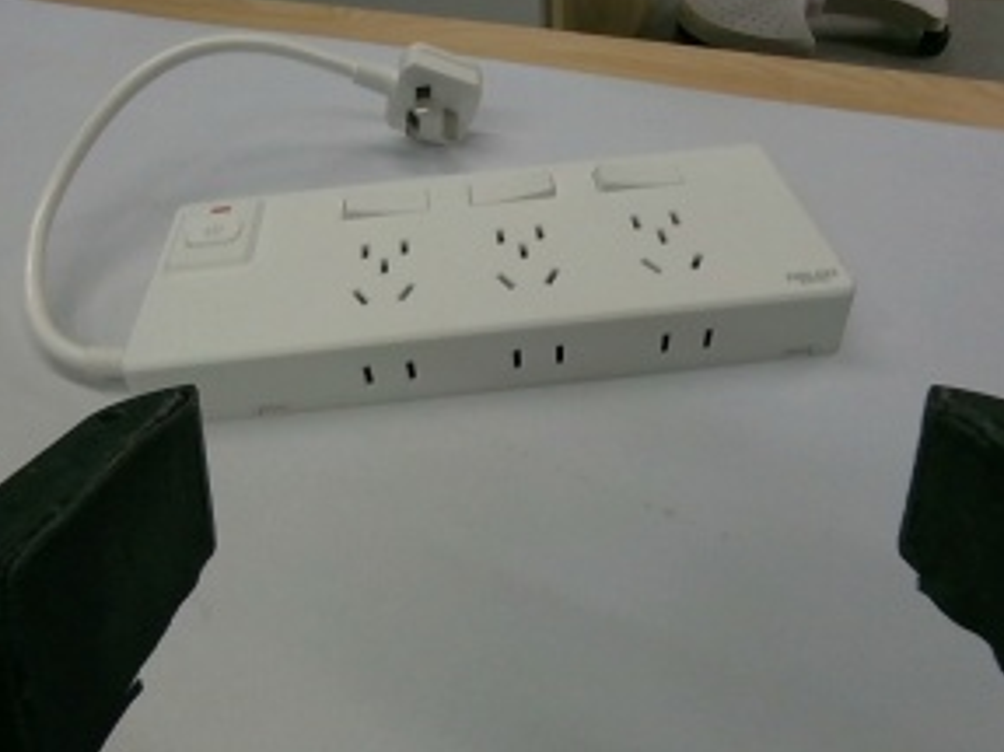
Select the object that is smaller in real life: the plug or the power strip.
plug
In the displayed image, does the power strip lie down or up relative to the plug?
down
